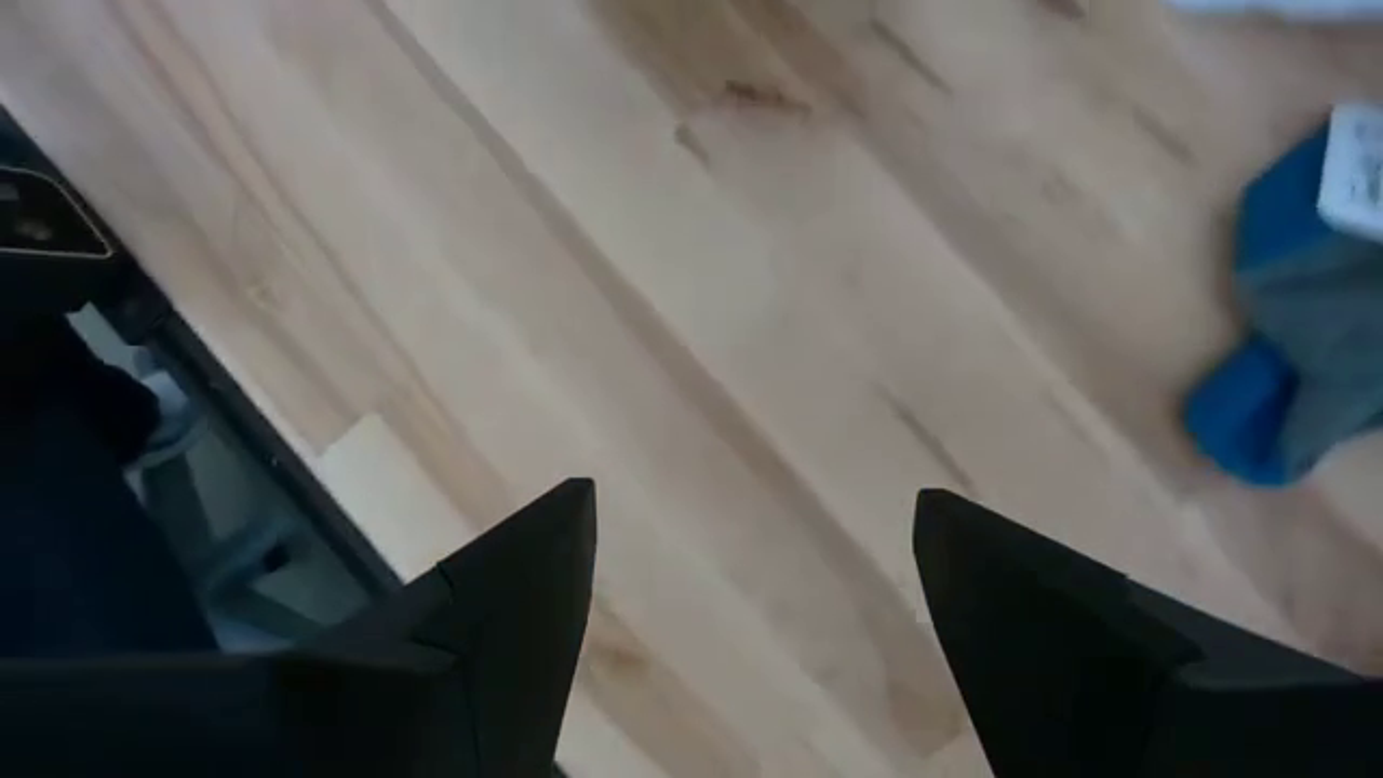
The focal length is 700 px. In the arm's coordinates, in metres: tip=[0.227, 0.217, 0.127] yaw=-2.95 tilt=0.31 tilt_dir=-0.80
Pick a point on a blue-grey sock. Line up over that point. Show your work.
Blue-grey sock: pixel (1297, 344)
Where the gripper would land: (792, 409)
Offset right in the image ≈ 0.144 m
Offset up in the image ≈ 0.024 m
Image right, in the arm's axes = (cos(yaw), sin(yaw)) = (cos(-2.95), sin(-2.95)) = (-0.982, -0.190)
Image up, in the arm's axes = (-sin(yaw), cos(yaw)) = (0.190, -0.982)
Move = offset right × image right + offset up × image up = 0.144 × (-0.982, -0.190) + 0.024 × (0.190, -0.982) = (-0.137, -0.051) m
Target = tip + move = (0.227, 0.217) + (-0.137, -0.051) = (0.090, 0.166) m
Distance to move = √((-0.137)² + (-0.051)²) = 0.146 m
Already lined up (within 0.02 m)? 0.146 ≥ 0.02, so no
